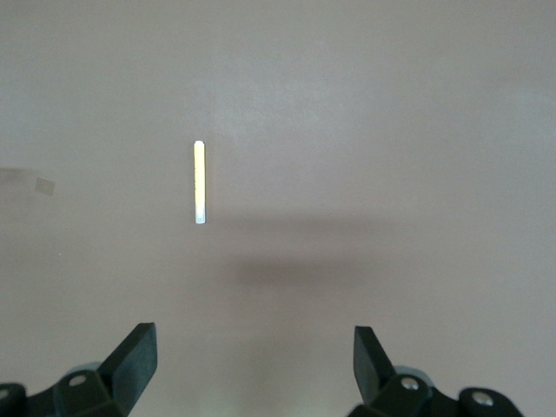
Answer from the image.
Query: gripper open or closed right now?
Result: Open, fingers apart
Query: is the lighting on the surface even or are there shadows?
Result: There are soft, blurry shadows on the surface.
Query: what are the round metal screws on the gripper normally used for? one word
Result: Fastening
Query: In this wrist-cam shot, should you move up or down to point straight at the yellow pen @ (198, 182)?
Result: Up.
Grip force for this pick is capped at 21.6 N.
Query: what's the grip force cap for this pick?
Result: 21.6 N
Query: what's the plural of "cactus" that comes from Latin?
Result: Cacti
